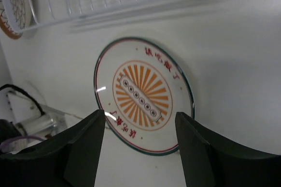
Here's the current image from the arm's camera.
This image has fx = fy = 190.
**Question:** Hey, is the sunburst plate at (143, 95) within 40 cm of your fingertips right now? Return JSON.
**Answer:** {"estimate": true}

